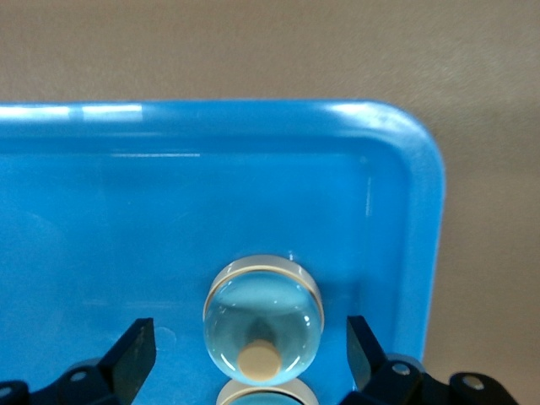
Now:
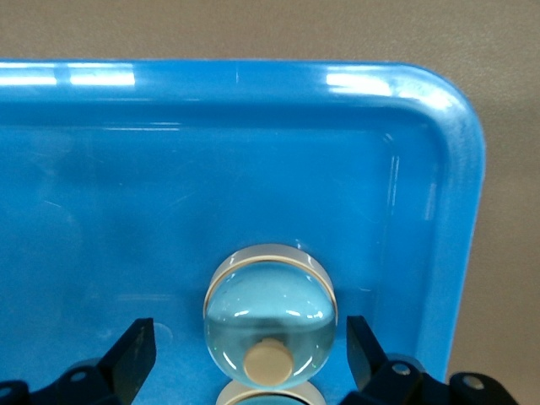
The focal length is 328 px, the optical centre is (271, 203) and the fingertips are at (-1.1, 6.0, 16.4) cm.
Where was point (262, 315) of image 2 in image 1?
[254, 318]
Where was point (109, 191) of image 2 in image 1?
[117, 209]
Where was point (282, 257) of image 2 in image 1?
[273, 267]
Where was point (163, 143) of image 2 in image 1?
[166, 167]
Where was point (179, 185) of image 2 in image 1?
[180, 203]
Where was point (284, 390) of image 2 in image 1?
[276, 387]
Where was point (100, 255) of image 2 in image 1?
[108, 265]
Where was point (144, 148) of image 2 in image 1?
[149, 172]
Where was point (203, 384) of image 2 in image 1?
[205, 383]
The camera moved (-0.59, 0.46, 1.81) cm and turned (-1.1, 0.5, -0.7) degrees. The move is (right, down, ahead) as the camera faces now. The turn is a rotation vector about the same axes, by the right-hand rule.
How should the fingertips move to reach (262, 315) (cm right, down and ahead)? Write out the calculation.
Match in image 1: (254, 318)
Lens distortion: small
Without the rotation = (254, 318) rotated by (1.1, -0.5, 0.7) degrees = (250, 311)
Disparity in x = 250 - 262 = -12 px
Pixels from centre = 250 - 271 = -21 px
Depth = (focal length × move right - pixels from centre × move ahead) / disparity = (328 × (-0.59) - (-21) × 1.81) / (-12) = (-193.52 - (-38.01)) / (-12) = -155.51 / (-12) = 13.0 cm
Right of the camera = (x - centre x) × depth / focal length = (262 - 271) × 13.0 / 328 = -0.4 cm
Down from the camera = (y - centre y) × depth / focal length = (315 - 203) × 13.0 / 328 = 4.4 cm
From the fingertips = (right, down, depth) - fingertips = (-0.4, 4.4, 13.0) - (-1.1, 6.0, 16.4) = (0.7, -1.6, -3.4) cm
Would closing now pinch that exact spot? no
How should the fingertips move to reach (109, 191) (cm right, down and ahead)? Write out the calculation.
Match in image 1: (117, 209)
Lens distortion: small, but there's too little parallax to triangulate reliably
Depth by eye ≈ 15.2 cm
Right of the camera = (x - centre x) × depth / focal length = (109 - 271) × 15.2 / 328 = -7.5 cm
Down from the camera = (y - centre y) × depth / focal length = (191 - 203) × 15.2 / 328 = -0.6 cm
From the fingertips = (right, down, depth) - fingertips = (-7.5, -0.6, 15.2) - (-1.1, 6.0, 16.4) = (-6.4, -6.6, -1.2) cm
Would closing now pinch that exact spot? no
